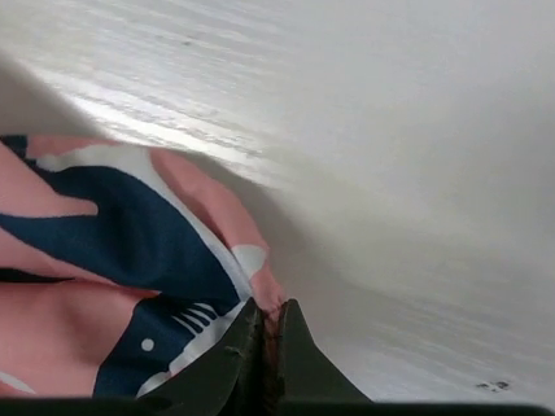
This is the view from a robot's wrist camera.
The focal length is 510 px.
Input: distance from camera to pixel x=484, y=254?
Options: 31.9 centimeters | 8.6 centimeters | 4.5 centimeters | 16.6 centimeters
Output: 16.6 centimeters
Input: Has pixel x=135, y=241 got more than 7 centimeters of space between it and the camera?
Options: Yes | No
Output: Yes
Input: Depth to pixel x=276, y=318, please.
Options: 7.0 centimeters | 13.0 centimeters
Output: 13.0 centimeters
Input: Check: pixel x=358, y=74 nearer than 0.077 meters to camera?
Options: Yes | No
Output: No
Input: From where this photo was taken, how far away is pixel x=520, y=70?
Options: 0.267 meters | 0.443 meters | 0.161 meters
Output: 0.161 meters
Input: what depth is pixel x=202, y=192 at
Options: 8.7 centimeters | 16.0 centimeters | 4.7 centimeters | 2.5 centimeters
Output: 16.0 centimeters
